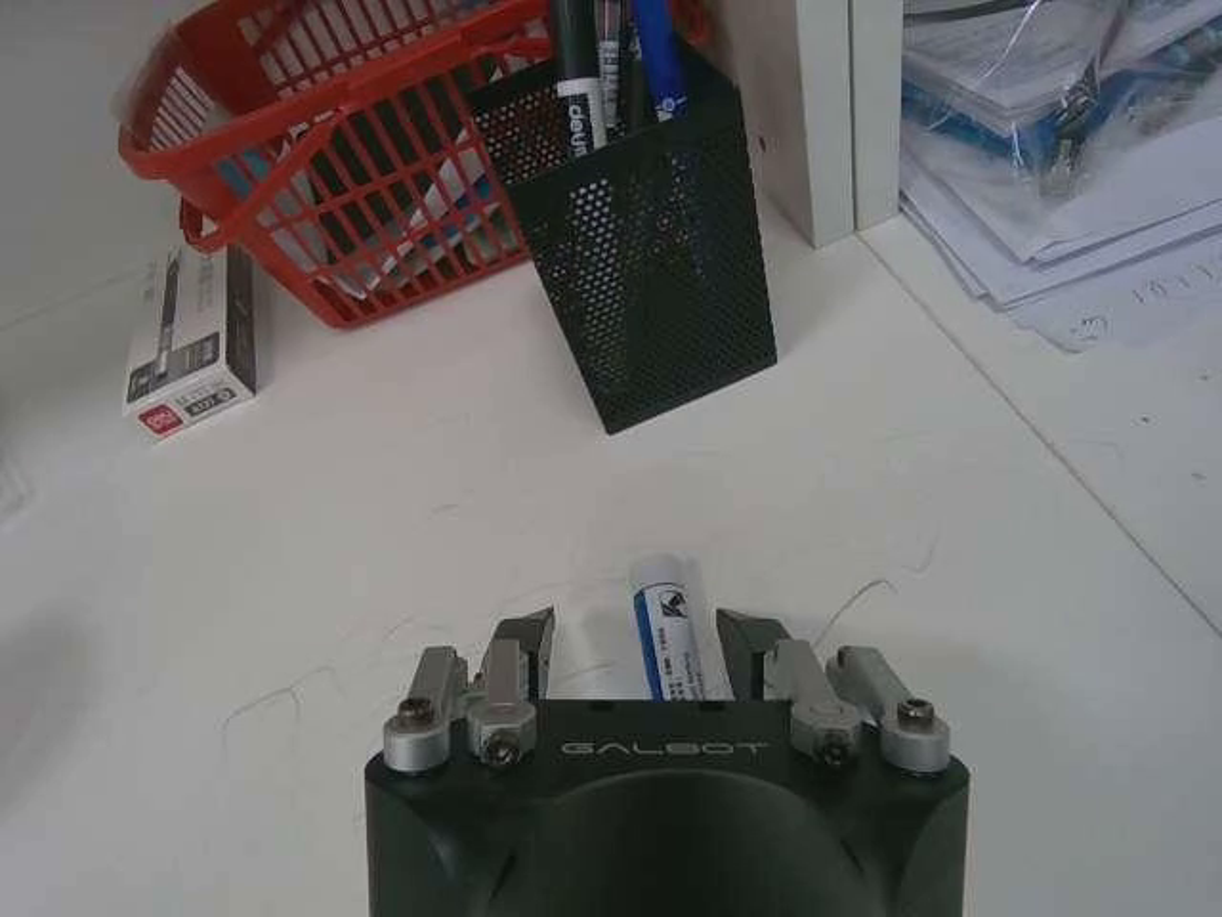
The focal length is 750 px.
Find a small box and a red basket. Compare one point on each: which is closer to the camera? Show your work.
Small box: at (182, 344), depth ≈ 37.7 cm
Red basket: at (308, 172), depth ≈ 30.0 cm
Comparison: 30.0 < 37.7
Closer: red basket
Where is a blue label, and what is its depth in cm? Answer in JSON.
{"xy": [673, 633], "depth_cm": 21.9}
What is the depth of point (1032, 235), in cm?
27.3
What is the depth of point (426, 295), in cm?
37.2
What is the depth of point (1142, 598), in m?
0.20
